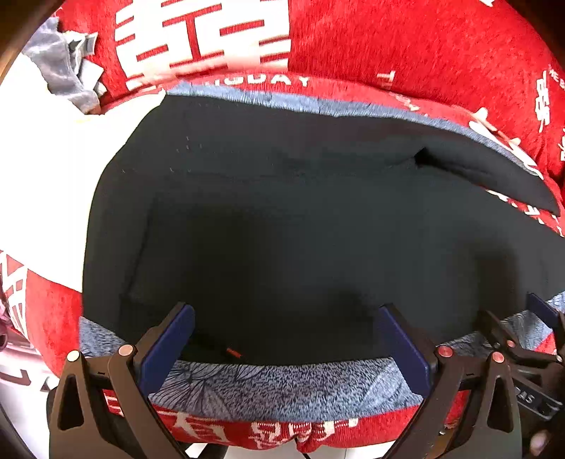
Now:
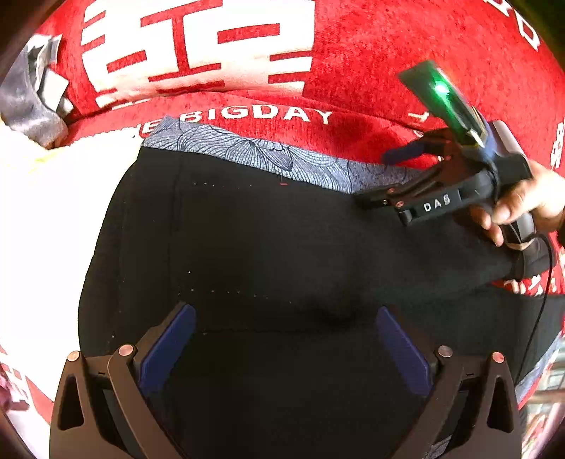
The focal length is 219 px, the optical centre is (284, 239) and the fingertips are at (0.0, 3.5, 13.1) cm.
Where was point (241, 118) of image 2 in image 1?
[238, 84]
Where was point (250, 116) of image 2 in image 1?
[245, 82]
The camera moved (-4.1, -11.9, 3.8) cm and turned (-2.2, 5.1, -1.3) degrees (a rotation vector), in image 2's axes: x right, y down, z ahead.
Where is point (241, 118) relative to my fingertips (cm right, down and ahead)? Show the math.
Same point in image 1: (238, 84)
Lens distortion: too large to triangulate
Estimated depth: about 22.7 cm
Right of the camera: about -5.1 cm
Down from the camera: about -14.3 cm
Offset = (right, down, depth) - fingertips = (-5.1, -14.3, 22.7) - (0.0, 3.5, 13.1) = (-5.1, -17.8, 9.6) cm
If I closed now, would that point be between the fingertips? no
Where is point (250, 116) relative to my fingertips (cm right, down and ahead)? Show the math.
Same point in image 1: (245, 82)
Lens distortion: too large to triangulate
Estimated depth: about 22.9 cm
Right of the camera: about -4.1 cm
Down from the camera: about -14.7 cm
Offset = (right, down, depth) - fingertips = (-4.1, -14.7, 22.9) - (0.0, 3.5, 13.1) = (-4.1, -18.2, 9.8) cm
If I closed now, would that point be between the fingertips? no
